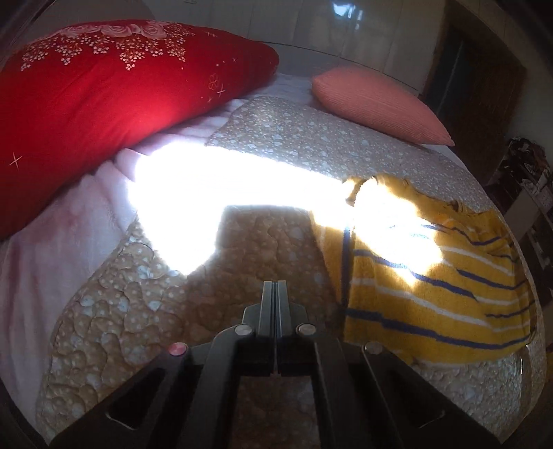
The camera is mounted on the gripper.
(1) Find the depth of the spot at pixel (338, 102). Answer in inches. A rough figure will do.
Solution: Approximately 17 in.
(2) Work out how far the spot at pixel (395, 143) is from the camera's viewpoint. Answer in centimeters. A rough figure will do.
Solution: Approximately 44 cm.
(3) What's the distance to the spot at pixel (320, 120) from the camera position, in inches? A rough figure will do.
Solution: Approximately 16 in.
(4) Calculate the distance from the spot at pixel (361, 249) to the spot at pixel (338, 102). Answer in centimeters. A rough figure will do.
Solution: Approximately 44 cm.
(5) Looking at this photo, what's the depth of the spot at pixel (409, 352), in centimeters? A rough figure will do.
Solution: Approximately 10 cm.
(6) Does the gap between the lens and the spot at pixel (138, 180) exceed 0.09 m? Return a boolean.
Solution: True
